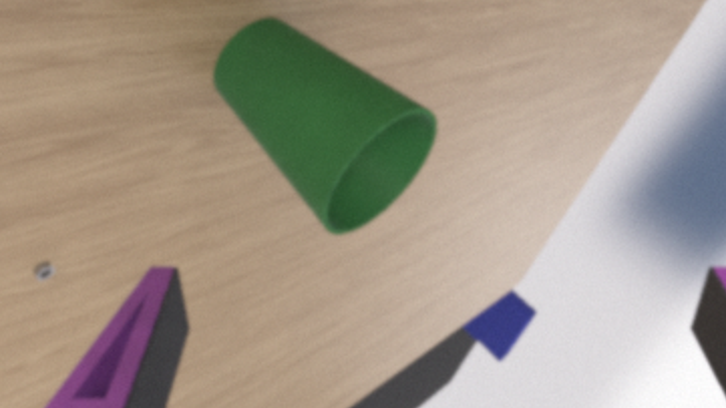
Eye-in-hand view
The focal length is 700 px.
The lateral correction needed for the cup is to the left.
The nut is positioned to the gripper's left.
Measured against the claw, pixel (260,163) lies left.
